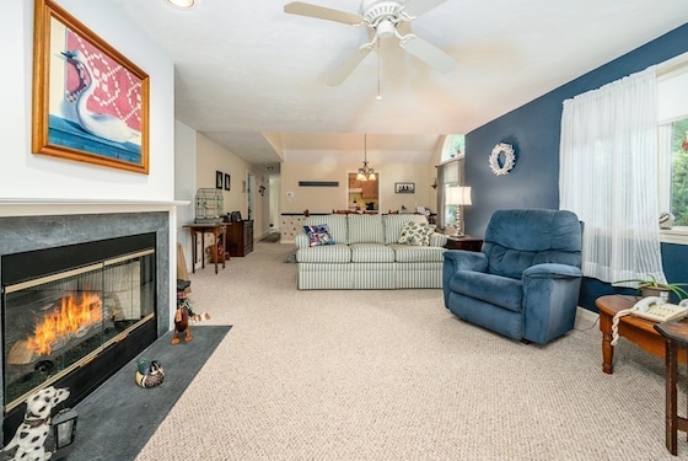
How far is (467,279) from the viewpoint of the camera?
9.05 ft

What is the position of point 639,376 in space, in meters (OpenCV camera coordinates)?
(1.89, 0.94, 2.00)

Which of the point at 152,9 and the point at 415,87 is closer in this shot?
the point at 152,9

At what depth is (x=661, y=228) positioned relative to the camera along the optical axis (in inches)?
97.8

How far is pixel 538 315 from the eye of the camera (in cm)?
231

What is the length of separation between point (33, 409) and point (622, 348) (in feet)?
11.9

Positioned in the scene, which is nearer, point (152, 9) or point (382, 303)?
point (152, 9)

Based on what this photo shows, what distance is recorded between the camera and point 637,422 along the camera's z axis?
1.57 metres

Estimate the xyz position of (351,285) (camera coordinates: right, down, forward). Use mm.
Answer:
(98, 749, 4100)

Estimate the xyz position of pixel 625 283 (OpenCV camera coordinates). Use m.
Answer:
(2.41, 0.45, 2.68)

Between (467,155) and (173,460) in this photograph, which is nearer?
(173,460)

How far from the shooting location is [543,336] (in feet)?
7.58

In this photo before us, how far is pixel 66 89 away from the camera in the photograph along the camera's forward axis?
4.82ft

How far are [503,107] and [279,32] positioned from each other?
10.2ft

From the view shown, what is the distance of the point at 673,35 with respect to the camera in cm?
232

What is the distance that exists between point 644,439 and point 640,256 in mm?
1624

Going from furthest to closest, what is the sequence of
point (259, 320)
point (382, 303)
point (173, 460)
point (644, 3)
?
point (382, 303)
point (259, 320)
point (644, 3)
point (173, 460)

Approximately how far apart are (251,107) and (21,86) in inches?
109

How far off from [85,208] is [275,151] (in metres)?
6.10

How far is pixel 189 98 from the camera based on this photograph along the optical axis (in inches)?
140

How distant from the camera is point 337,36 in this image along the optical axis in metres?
2.26

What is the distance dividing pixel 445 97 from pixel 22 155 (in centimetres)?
371

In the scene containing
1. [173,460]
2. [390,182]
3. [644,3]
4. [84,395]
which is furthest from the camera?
[390,182]
